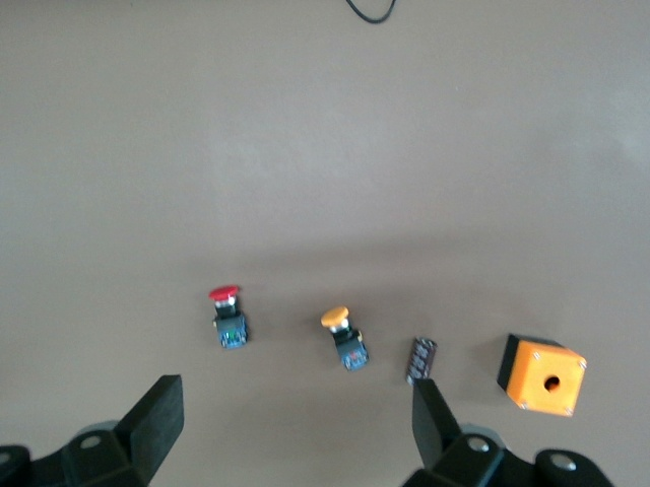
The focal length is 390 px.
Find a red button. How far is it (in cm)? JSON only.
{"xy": [224, 293], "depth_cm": 50.5}
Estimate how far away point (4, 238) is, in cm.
52.1
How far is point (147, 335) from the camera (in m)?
0.54
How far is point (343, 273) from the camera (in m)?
0.53
